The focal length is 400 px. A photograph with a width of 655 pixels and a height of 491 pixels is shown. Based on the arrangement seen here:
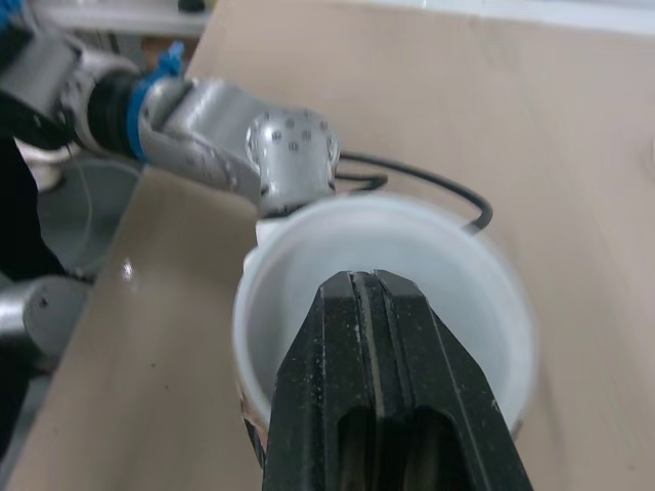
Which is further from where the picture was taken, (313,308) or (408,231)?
(408,231)

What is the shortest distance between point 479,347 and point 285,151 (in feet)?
0.526

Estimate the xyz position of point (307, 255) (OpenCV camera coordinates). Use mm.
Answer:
(-5, 2, 101)

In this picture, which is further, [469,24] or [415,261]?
[469,24]

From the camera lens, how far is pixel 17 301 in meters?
0.268

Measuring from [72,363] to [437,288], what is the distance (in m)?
0.264

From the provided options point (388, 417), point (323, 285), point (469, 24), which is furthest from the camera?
point (469, 24)

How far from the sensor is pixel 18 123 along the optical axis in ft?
0.829

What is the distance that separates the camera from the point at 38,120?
0.812 ft

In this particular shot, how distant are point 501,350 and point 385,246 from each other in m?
0.037

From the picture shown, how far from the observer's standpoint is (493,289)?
0.095 m

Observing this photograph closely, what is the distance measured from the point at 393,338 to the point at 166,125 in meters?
0.211

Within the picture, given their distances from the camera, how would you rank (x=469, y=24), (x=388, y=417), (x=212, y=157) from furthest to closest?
(x=469, y=24), (x=212, y=157), (x=388, y=417)

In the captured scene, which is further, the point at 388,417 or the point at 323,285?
the point at 323,285

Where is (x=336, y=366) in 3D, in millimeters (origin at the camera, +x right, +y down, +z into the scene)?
(1, 18, 61)

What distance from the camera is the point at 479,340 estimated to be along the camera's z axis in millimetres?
89

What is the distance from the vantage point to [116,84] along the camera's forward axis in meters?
0.238

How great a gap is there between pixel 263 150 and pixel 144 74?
0.313ft

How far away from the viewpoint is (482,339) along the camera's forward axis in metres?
0.089

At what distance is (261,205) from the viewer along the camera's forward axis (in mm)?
219

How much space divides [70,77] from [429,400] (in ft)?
0.941

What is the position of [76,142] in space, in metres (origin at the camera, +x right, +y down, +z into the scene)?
(-0.166, -0.068, 0.263)

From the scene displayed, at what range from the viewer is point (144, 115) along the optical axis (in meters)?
0.230
